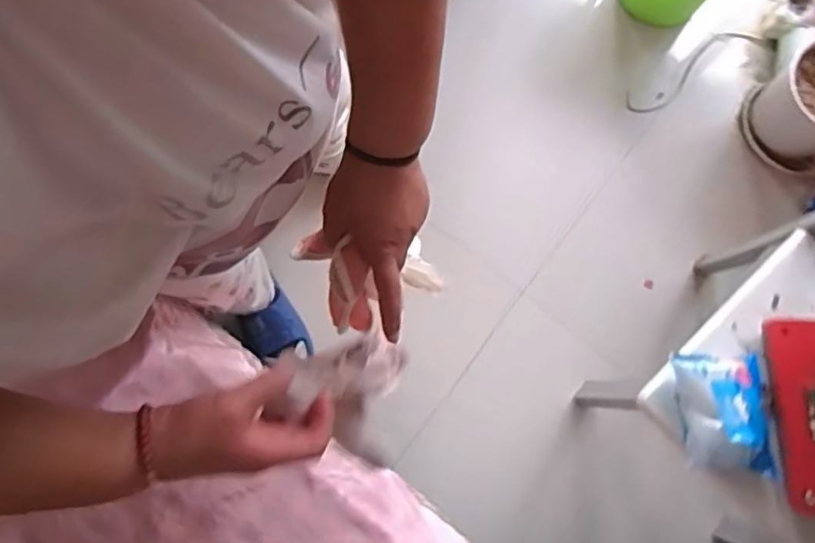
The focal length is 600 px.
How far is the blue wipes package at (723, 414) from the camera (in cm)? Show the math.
Edges: (753, 349), (753, 471)
Actual size ≈ 16.1 cm
Size in the image = 471 − 349 = 122 px
Depth = focal length × actual size / size in the image = 600 × 16.1 / 122 = 79.2 cm
